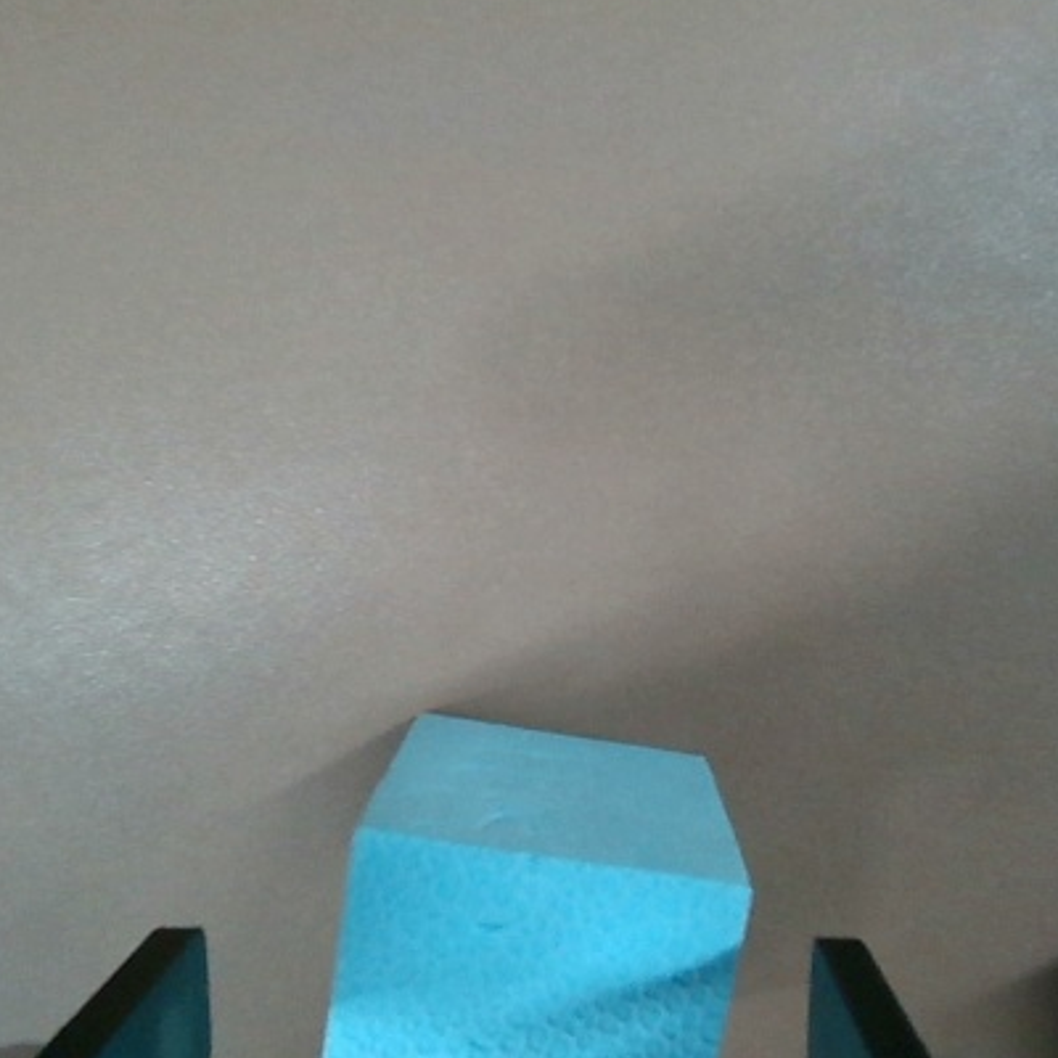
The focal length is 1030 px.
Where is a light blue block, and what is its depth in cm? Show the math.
Position in the image: (546, 916)
Edge pixels: (341, 941), (728, 1002)
Apparent size = sqrt((728 - 341)**2 + (1002 - 941)**2) = 392 px
Real size ~ 5.8 cm
Distance from the camera = focal length * real size / apparent size = 1030 * 5.8 / 392 = 15.2 cm
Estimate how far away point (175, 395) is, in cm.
19.9
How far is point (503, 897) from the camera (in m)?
0.151
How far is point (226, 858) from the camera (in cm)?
21.5
